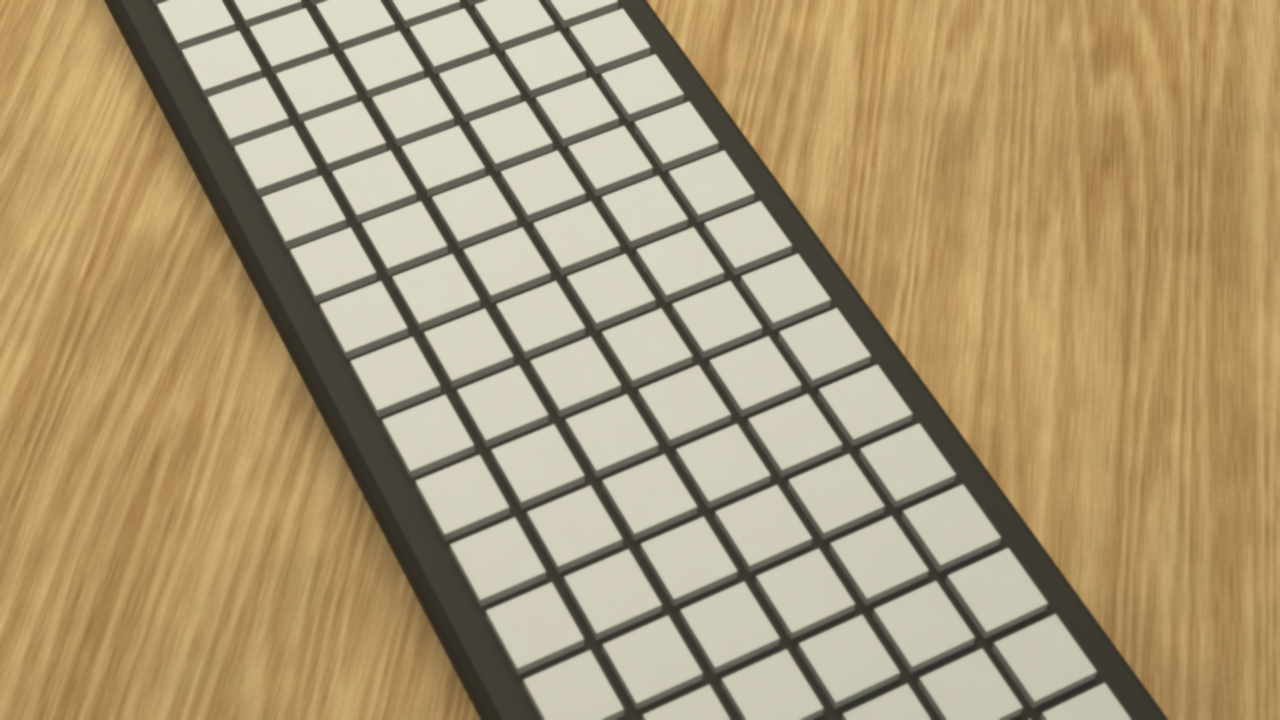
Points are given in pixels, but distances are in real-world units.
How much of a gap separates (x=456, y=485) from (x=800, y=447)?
0.080 m

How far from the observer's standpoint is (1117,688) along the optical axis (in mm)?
480

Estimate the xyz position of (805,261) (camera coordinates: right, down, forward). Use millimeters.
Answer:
(41, -24, 549)

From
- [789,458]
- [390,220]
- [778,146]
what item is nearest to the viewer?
[789,458]

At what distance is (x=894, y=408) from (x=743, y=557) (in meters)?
0.055

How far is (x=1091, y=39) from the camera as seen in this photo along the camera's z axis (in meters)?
0.616

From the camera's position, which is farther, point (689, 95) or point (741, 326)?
point (689, 95)

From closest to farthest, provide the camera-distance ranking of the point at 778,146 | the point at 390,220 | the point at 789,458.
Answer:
1. the point at 789,458
2. the point at 390,220
3. the point at 778,146

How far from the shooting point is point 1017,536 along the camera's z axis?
0.502m

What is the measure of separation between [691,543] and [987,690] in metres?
0.073

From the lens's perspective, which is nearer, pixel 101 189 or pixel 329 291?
pixel 329 291

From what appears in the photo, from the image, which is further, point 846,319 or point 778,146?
point 778,146

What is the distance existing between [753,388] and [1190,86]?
0.557 ft

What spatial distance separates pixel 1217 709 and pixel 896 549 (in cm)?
7.9

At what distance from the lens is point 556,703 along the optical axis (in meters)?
0.472

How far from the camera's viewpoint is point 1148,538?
0.519m

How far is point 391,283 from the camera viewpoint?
1.783 ft

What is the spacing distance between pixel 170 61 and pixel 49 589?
0.154 m

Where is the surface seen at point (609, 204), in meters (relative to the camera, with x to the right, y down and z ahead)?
(-0.008, -0.039, 0.555)

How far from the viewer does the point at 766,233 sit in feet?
1.806

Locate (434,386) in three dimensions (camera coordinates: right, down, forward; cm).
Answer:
(-4.8, 0.6, 52.1)

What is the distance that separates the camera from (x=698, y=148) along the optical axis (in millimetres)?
567

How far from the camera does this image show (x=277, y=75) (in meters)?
0.580
